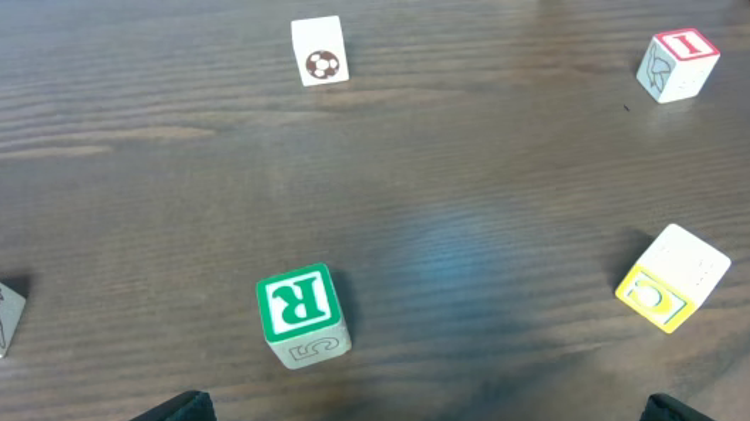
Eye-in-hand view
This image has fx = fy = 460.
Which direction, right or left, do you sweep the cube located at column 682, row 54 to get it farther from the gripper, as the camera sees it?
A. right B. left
A. right
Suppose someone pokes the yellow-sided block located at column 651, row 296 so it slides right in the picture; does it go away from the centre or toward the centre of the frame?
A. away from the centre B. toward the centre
A. away from the centre
